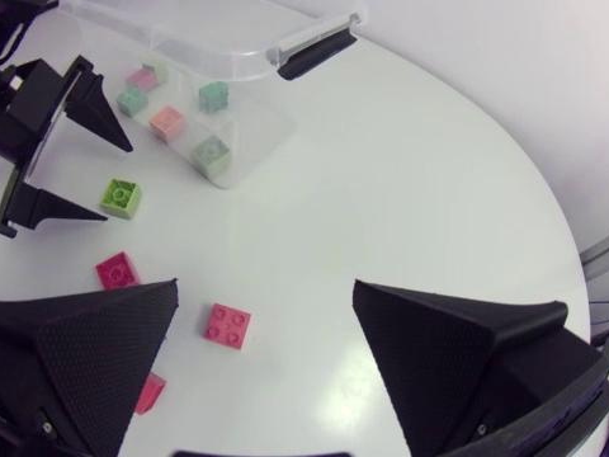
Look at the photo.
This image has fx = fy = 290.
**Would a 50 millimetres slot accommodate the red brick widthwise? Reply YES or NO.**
YES

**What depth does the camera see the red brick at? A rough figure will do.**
Around 219 millimetres.

